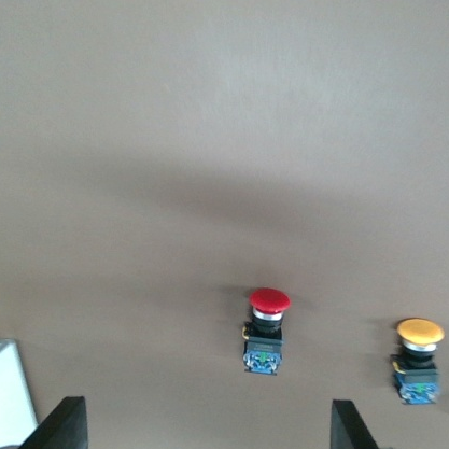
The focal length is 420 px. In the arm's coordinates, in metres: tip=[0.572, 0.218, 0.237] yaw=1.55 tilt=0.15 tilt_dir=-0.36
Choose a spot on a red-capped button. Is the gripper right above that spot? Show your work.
Red-capped button: at (265, 326)
Spot straight below the gripper: (239, 254)
Gap right in the image ≈ 0.024 m
Gap up in the image ≈ -0.065 m
Image right, in the arm's axes = (cos(yaw), sin(yaw)) = (cos(1.55), sin(1.55)) = (0.021, 1.000)
Image up, in the arm's axes = (-sin(yaw), cos(yaw)) = (-1.000, 0.021)
Move = gap right * image right + gap up * image up = 0.024 * (0.021, 1.000) + (-0.065) * (-1.000, 0.021) = (0.066, 0.023) m
New position = tip + move = (0.572, 0.218) + (0.066, 0.023) = (0.638, 0.241) m
Distance to move = sqrt(0.066^2 + 0.023^2) = 0.070 m
Lined up (within 0.02 m)? 0.070 >= 0.02, so no
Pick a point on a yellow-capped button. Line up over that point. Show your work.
Yellow-capped button: at (418, 360)
Spot straight below the gripper: (239, 254)
Gap right in the image ≈ 0.171 m
Gap up in the image ≈ -0.099 m
Image right, in the arm's axes = (cos(yaw), sin(yaw)) = (cos(1.55), sin(1.55)) = (0.021, 1.000)
Image up, in the arm's axes = (-sin(yaw), cos(yaw)) = (-1.000, 0.021)
Move = gap right * image right + gap up * image up = 0.171 * (0.021, 1.000) + (-0.099) * (-1.000, 0.021) = (0.103, 0.169) m
New position = tip + move = (0.572, 0.218) + (0.103, 0.169) = (0.675, 0.387) m
Distance to move = sqrt(0.103^2 + 0.169^2) = 0.198 m
Lined up before the move (within 0.02 m)? 0.198 >= 0.02, so no
